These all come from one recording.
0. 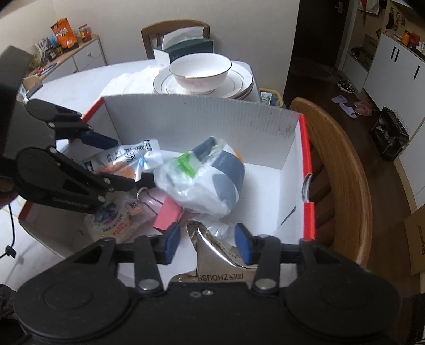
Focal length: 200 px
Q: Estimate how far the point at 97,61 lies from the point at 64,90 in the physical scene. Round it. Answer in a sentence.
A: I'd say 0.74 m.
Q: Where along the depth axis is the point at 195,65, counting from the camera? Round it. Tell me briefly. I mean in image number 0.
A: 0.34 m or so.
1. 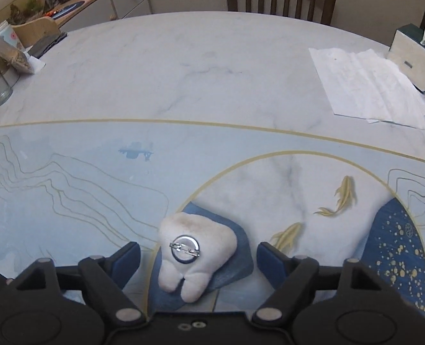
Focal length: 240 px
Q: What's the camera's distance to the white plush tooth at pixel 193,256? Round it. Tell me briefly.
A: Close to 0.14 m.
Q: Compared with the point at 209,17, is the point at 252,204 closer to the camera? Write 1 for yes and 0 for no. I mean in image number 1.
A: 1
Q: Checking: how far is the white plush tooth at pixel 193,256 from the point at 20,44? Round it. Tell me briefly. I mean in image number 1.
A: Just about 0.70 m.
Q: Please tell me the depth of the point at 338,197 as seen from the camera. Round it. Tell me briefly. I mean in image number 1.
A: 0.18 m, roughly.
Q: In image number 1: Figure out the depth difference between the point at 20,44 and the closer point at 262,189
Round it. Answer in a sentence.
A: Depth difference is 0.23 m.
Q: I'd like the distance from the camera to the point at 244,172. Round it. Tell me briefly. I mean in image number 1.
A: 0.20 m.
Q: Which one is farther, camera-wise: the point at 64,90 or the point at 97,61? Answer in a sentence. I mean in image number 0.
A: The point at 97,61, it's more distant.
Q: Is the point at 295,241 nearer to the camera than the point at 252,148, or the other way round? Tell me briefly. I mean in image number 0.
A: the point at 295,241
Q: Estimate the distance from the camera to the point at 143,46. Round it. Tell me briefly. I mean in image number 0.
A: Roughly 1.02 m.
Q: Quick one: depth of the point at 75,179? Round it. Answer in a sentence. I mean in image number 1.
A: Its depth is about 0.20 m.
